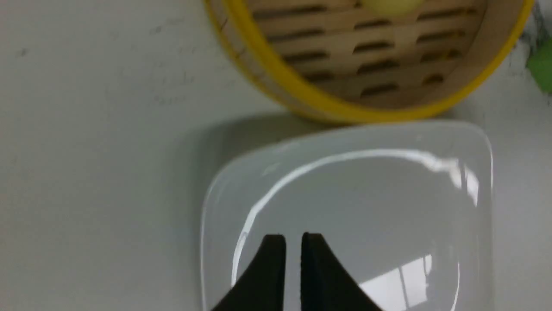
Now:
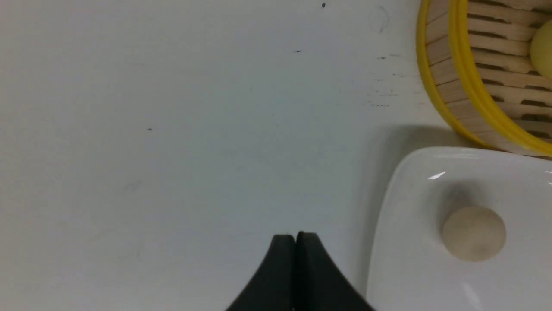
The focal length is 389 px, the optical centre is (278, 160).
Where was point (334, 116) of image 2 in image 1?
[111, 130]
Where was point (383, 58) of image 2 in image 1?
[158, 30]
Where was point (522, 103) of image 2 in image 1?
[354, 51]
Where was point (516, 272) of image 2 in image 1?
[398, 250]
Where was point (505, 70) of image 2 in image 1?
[324, 9]
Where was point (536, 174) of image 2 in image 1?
[398, 131]
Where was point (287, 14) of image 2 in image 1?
out of view
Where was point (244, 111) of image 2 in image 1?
out of view
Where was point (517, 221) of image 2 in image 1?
[387, 192]
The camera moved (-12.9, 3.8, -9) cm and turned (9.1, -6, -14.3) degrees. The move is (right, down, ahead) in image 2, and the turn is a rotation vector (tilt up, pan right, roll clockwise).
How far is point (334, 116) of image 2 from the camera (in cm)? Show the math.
Match in image 1: (111, 130)
Lens distortion: small
Without the rotation = (111, 130) rotated by (-9.1, 6, 14.3) degrees = (162, 158)
Shift in x = 162 - 334 = -172 px
Pixels from centre = 162 - 278 = -116 px
Depth = (focal length * move right - pixels from centre * move ahead) / shift = (389 * (-12.9) - (-116) * (-9)) / (-172) = (-5018.1 - 1044) / (-172) = -6062.1 / (-172) = 35.2 cm
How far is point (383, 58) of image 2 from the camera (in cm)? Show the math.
Match in image 1: (158, 30)
Lens distortion: small
Without the rotation = (158, 30) rotated by (-9.1, 6, 14.3) degrees = (231, 79)
Shift in x = 231 - 383 = -152 px
Pixels from centre = 231 - 278 = -47 px
Depth = (focal length * move right - pixels from centre * move ahead) / shift = (389 * (-12.9) - (-47) * (-9)) / (-152) = (-5018.1 - 423) / (-152) = -5441.1 / (-152) = 35.8 cm
